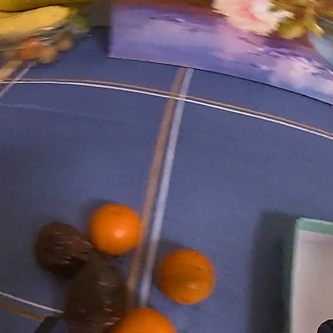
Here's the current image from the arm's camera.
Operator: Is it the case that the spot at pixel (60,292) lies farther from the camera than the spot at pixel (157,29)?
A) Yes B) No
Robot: B)
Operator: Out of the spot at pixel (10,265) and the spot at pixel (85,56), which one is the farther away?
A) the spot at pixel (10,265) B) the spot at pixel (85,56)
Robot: B)
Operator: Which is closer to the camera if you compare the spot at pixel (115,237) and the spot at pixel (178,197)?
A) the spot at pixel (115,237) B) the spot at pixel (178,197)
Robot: A)
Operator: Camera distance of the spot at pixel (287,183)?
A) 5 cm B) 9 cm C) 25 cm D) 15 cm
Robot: C)
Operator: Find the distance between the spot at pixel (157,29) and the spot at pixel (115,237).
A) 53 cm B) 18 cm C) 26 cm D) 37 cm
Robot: C)
